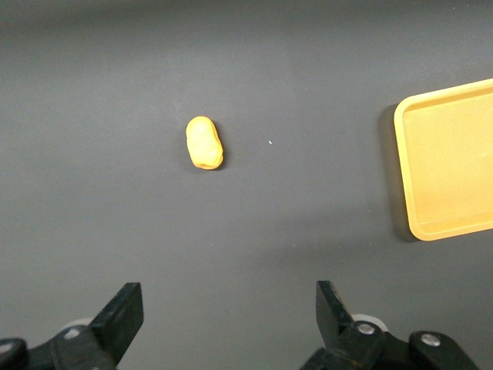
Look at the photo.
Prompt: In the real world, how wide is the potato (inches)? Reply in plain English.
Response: About 2.3 in.

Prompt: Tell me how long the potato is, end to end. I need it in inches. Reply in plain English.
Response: My estimate is 3.7 in.

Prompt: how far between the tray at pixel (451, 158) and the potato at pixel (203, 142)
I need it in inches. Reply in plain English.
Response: Close to 17.7 in.

